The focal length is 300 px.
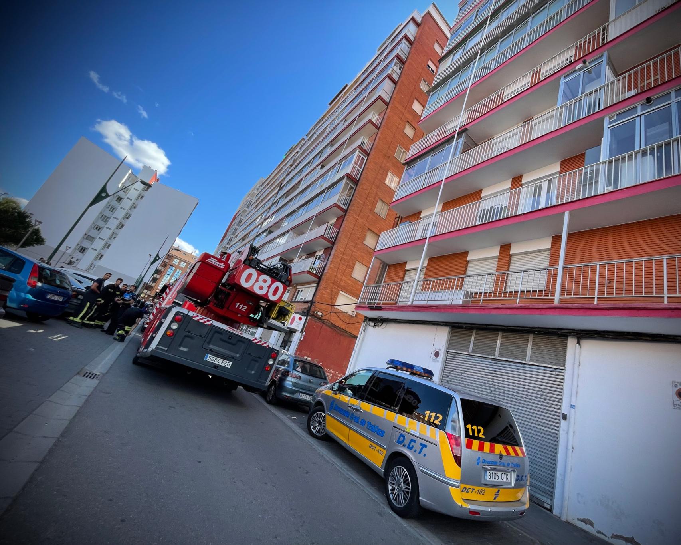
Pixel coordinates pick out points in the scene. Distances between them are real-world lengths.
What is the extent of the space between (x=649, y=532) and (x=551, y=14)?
1663cm

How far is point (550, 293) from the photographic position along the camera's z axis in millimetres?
7957

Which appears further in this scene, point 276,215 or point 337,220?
point 276,215

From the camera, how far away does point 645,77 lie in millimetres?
8352

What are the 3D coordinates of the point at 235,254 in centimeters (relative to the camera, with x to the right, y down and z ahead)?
(-330, -56, 950)

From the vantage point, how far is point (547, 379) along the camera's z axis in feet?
23.1

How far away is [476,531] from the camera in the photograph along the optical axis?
12.9 ft

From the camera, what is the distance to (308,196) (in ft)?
89.6

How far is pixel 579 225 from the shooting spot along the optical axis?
8.26 metres

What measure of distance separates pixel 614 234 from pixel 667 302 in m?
2.38

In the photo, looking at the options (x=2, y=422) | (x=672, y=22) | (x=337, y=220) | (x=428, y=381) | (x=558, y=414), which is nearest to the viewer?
(x=2, y=422)

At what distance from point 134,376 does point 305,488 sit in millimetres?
4550

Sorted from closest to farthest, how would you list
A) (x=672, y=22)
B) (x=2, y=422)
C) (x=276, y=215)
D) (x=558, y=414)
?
(x=2, y=422) < (x=558, y=414) < (x=672, y=22) < (x=276, y=215)

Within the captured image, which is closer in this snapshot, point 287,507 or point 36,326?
point 287,507

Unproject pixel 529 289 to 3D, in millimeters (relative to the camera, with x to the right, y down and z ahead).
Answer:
(5441, 476, 8695)

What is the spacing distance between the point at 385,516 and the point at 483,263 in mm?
9047

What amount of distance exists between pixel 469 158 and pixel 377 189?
1002cm

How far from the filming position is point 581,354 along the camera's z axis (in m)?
6.64

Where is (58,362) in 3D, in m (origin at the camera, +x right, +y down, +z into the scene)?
(-4.86, 1.54, 5.21)

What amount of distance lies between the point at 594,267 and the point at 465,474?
274 inches

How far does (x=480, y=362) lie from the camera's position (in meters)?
8.58

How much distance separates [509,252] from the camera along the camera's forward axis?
995 centimetres

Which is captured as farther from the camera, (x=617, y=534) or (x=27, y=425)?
(x=617, y=534)
